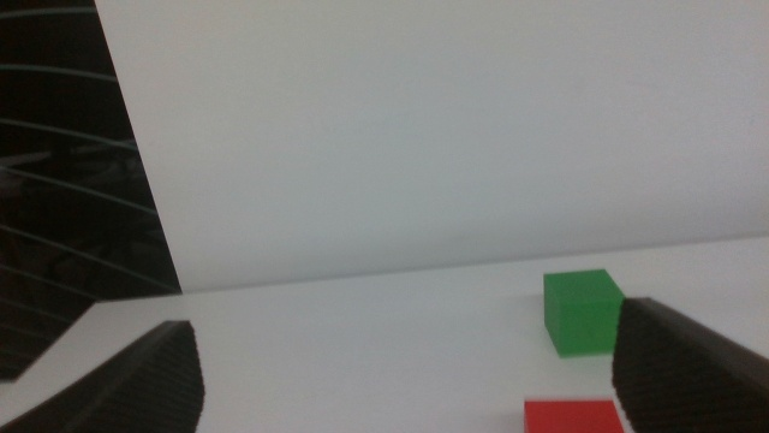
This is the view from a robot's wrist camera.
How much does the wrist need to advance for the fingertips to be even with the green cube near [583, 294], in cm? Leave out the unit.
27.4

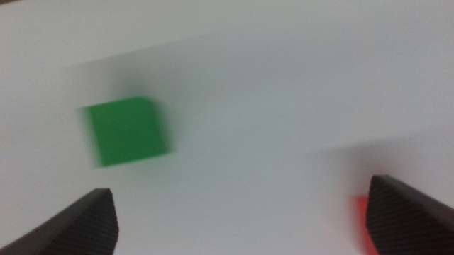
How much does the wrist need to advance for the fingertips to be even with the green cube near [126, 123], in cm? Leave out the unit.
13.5

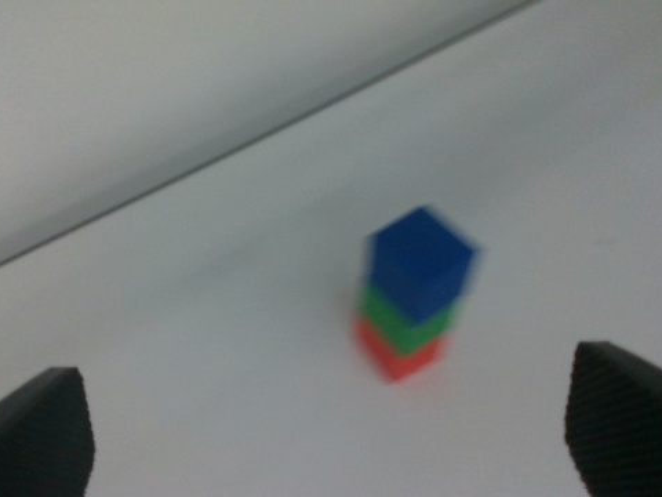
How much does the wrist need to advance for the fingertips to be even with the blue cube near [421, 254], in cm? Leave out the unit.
27.5

